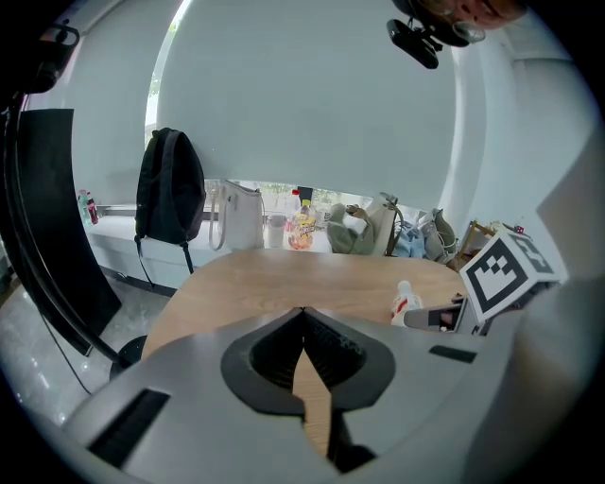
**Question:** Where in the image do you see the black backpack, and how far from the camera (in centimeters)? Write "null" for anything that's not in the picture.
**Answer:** (170, 190), 38.3 cm

